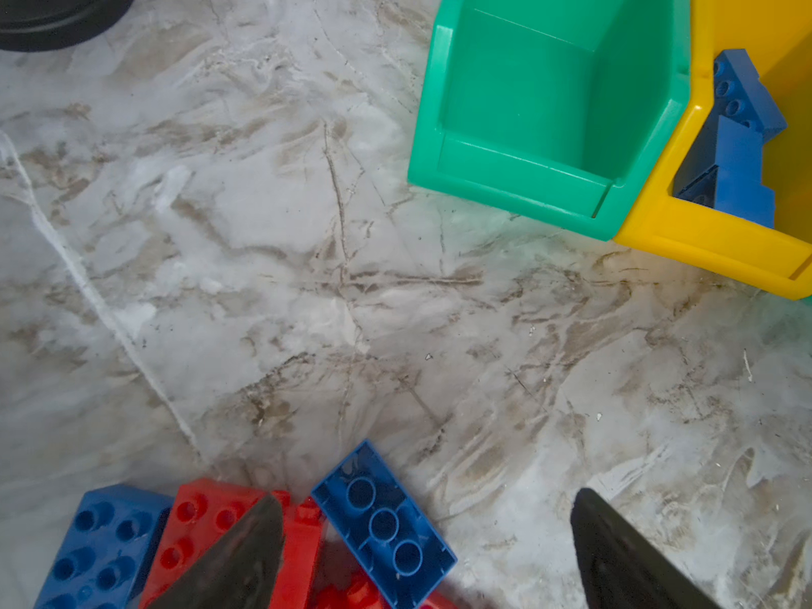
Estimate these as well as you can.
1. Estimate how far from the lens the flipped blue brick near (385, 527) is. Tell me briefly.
152 mm, roughly.
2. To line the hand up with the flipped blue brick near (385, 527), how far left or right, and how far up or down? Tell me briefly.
18 mm to the left and 59 mm down, then it's aligned.
